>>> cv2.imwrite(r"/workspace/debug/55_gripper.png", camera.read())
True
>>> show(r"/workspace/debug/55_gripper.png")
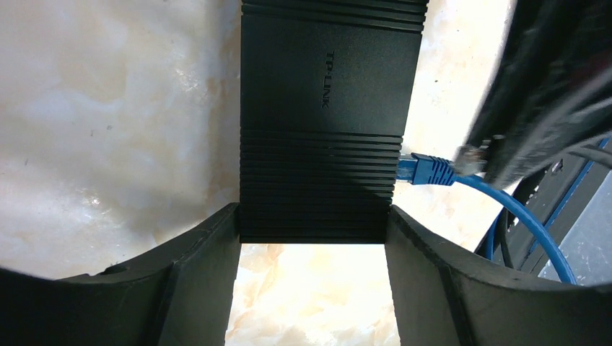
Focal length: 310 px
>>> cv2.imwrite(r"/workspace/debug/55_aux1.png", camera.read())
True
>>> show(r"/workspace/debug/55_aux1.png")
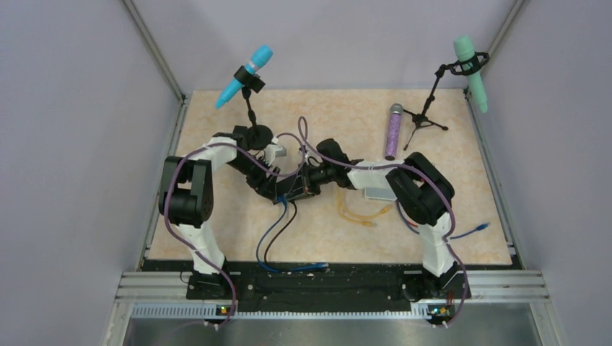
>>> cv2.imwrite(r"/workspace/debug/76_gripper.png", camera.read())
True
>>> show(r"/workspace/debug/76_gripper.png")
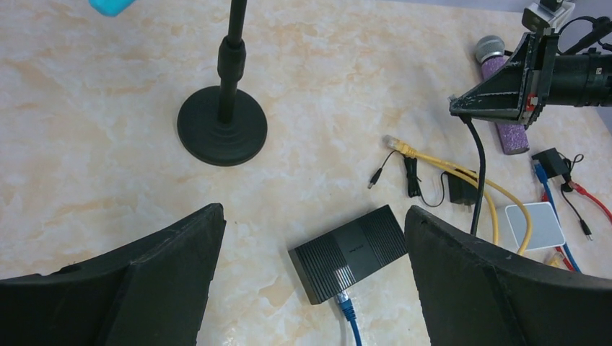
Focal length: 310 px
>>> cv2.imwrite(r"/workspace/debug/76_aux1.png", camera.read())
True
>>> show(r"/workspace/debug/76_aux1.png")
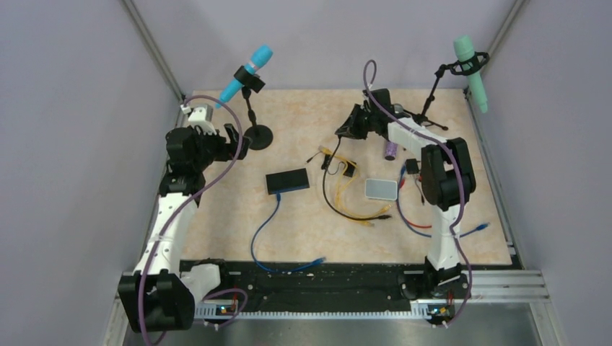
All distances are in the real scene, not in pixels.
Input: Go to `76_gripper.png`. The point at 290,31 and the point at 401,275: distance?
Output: Approx. 0.400 m
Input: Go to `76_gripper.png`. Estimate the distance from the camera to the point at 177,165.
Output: Approx. 0.364 m
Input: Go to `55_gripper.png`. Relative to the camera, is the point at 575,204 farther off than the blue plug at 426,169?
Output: Yes
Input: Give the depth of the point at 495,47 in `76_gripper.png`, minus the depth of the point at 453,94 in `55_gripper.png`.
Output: 0.376 m
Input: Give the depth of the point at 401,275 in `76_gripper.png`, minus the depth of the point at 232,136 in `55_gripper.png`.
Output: 0.258 m
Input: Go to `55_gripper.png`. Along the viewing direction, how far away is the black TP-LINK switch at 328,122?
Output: Approx. 0.119 m
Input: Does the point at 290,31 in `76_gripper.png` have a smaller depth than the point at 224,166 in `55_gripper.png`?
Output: No
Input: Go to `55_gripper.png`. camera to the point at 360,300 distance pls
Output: Approx. 0.231 m
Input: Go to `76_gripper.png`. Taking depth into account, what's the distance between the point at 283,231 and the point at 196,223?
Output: Approx. 0.263 m
